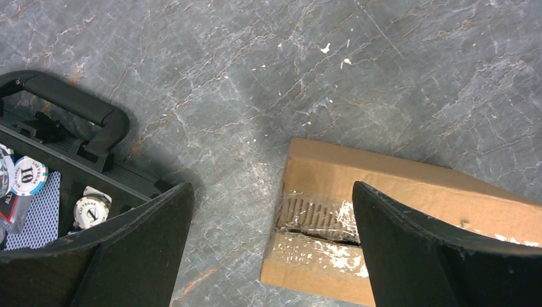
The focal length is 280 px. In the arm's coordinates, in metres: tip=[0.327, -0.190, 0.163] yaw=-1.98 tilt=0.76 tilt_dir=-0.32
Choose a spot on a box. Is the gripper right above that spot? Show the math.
Box: pixel (313, 256)
Going straight down, the gripper lands at: (285, 153)
Gap right in the image ≈ 0.025 m
Gap up in the image ≈ -0.052 m
Image right, in the arm's axes = (cos(yaw), sin(yaw)) = (cos(-1.98), sin(-1.98)) = (-0.398, -0.917)
Image up, in the arm's axes = (-sin(yaw), cos(yaw)) = (0.917, -0.398)
Move = gap right * image right + gap up * image up = 0.025 * (-0.398, -0.917) + (-0.052) * (0.917, -0.398) = (-0.058, -0.002) m
Goal = tip + move = (0.327, -0.190) + (-0.058, -0.002) = (0.269, -0.192) m
Length of the move = sqrt((-0.058)^2 + (-0.002)^2) = 0.058 m
Lined up (within 0.02 m)? 0.058 >= 0.02, so no
